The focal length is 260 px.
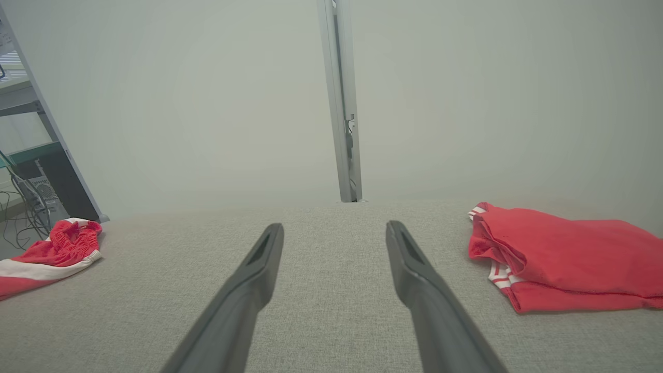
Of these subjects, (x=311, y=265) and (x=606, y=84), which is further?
(x=606, y=84)

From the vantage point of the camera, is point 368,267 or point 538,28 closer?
point 368,267

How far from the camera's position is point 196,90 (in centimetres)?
72.7

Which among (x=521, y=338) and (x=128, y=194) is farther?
(x=128, y=194)

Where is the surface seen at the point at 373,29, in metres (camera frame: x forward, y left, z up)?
(0.606, -0.101, 0.429)

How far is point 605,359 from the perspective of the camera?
0.597ft

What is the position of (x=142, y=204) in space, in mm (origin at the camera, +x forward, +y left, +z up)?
(942, 706, 12)

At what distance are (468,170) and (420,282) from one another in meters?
0.747

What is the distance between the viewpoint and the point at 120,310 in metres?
0.285

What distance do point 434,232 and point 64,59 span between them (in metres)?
1.143

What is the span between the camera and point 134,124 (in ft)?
2.623

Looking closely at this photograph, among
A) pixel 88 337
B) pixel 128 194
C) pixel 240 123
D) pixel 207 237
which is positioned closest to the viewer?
pixel 88 337

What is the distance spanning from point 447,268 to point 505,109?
56.3 centimetres

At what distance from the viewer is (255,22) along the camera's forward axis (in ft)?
2.069

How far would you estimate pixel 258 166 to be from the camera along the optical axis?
31.58 inches

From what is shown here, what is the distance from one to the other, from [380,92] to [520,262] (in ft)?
1.827

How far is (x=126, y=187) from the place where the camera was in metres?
0.917

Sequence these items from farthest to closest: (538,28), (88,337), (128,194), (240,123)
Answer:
(128,194) > (240,123) > (538,28) > (88,337)

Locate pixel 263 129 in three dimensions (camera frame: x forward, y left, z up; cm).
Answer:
(74.9, 20.0, 23.1)

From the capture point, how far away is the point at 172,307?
0.280 m

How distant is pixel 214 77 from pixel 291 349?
74.5cm

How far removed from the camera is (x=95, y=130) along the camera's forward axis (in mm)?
829

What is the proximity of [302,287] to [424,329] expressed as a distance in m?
0.229
